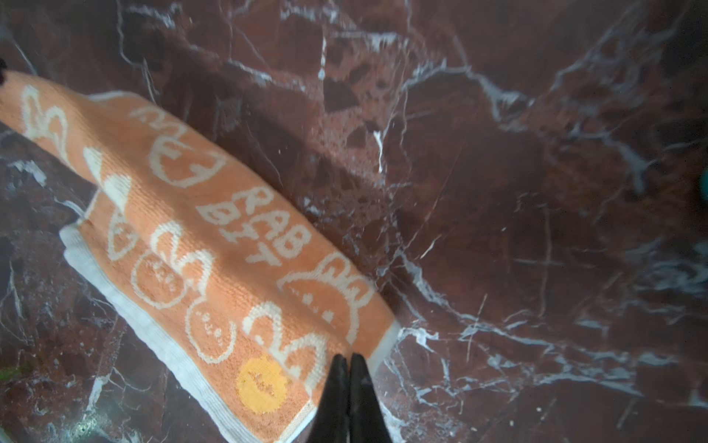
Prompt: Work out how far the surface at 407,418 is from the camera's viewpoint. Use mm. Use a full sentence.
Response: Looking through the camera, the surface at 407,418 is about 174 millimetres away.

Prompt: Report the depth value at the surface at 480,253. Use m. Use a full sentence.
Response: Measured from the camera, the surface at 480,253 is 0.164 metres away.

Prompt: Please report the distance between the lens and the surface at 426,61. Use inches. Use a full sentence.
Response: The distance between the lens and the surface at 426,61 is 6.7 inches.

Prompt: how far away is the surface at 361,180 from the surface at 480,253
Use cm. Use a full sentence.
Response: The straight-line distance between the surface at 480,253 and the surface at 361,180 is 9.2 centimetres.

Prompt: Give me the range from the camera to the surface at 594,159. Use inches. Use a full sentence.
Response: Seen from the camera, the surface at 594,159 lies at a depth of 5.9 inches.

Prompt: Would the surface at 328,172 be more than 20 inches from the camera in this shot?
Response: No

